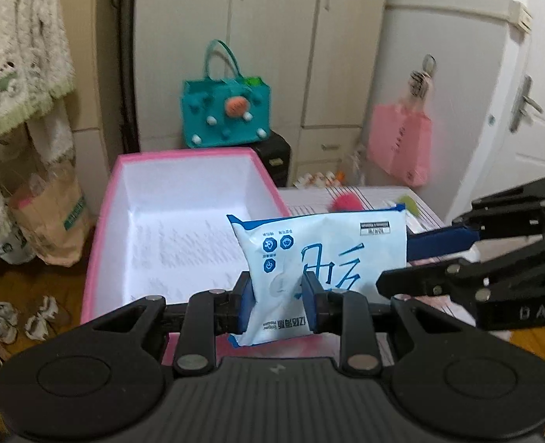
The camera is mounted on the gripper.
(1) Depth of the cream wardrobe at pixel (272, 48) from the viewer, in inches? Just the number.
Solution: 37.4
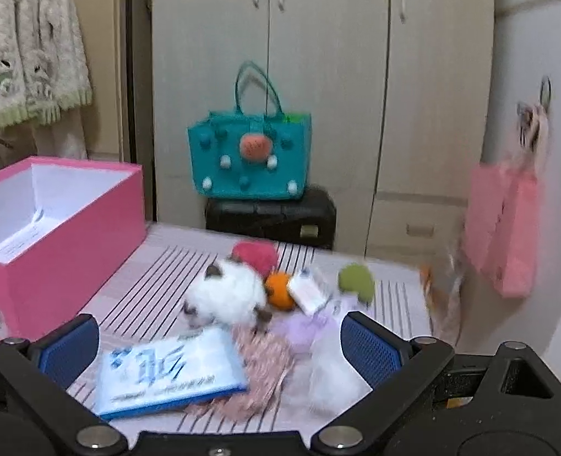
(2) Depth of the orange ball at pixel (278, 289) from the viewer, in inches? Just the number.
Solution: 16.3
